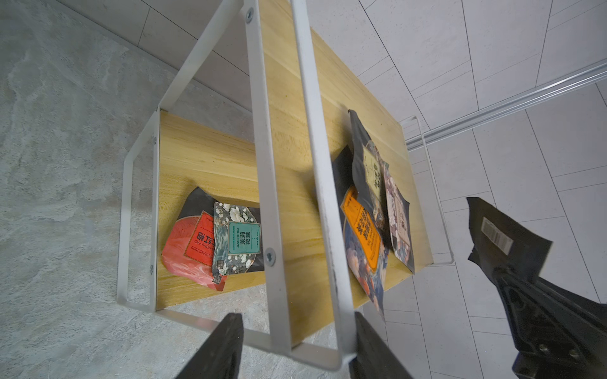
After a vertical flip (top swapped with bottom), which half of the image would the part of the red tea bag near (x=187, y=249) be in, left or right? left
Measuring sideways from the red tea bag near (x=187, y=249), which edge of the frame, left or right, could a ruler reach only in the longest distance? right
